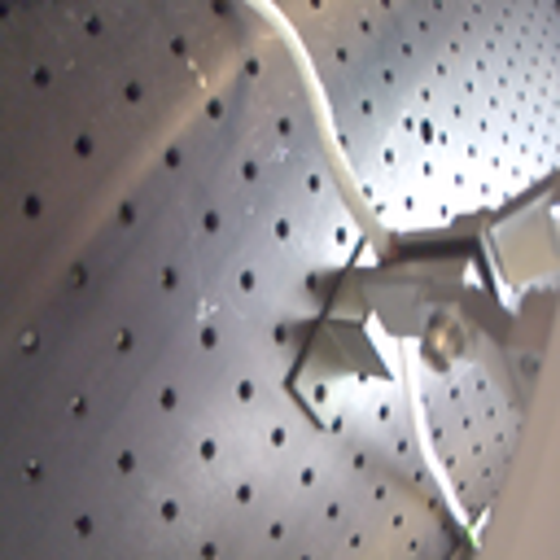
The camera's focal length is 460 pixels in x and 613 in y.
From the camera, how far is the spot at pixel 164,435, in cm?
17.1 centimeters or so.
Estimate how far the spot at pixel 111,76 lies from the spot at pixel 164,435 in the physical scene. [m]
That's roughly 0.104 meters.
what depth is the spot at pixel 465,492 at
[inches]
The depth is 11.8 inches.
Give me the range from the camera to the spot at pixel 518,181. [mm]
About 334 millimeters from the camera.
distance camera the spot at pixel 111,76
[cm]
Maybe 15.4 centimeters.
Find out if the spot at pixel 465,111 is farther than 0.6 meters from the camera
no
